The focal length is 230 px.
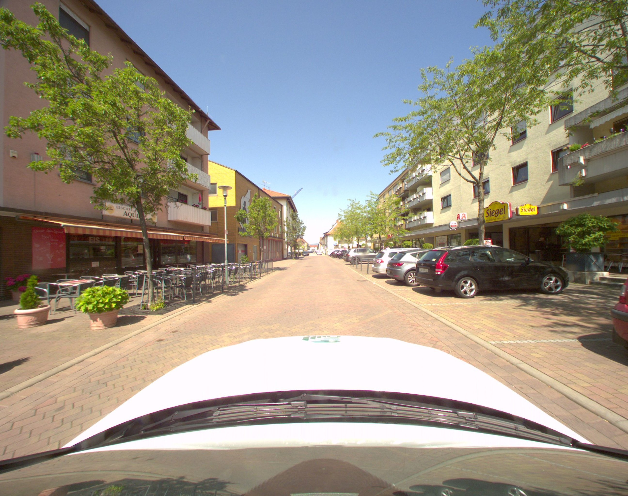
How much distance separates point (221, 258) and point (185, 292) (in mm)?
17329

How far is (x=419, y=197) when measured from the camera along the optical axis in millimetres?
28441

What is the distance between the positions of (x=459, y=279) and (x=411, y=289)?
2029mm

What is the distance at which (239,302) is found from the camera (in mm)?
7179

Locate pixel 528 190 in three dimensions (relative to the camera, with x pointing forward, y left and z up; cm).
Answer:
(1457, -1304, 345)

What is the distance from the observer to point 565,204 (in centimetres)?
1038

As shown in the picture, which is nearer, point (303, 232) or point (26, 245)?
point (26, 245)

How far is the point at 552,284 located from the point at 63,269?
17124 millimetres

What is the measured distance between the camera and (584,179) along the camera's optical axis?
1019 centimetres

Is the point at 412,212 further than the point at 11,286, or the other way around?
the point at 412,212

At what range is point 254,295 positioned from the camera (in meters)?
8.38

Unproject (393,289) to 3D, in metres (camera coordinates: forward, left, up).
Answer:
(8.69, -2.76, -1.58)

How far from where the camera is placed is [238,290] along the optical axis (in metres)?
9.90

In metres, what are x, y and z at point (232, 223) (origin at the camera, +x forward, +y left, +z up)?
(24.53, 8.97, 2.34)

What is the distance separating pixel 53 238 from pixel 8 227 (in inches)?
48.2

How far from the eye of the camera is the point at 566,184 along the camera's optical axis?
1099 cm

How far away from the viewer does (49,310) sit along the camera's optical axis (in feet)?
16.7

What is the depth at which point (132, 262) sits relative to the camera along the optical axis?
45.8 feet

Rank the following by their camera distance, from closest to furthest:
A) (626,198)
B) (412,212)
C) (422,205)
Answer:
(626,198), (422,205), (412,212)

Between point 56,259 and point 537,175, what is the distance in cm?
2404

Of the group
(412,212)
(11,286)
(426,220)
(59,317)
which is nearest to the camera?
(59,317)

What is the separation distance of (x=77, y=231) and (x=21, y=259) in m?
2.34

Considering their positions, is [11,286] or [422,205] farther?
[422,205]
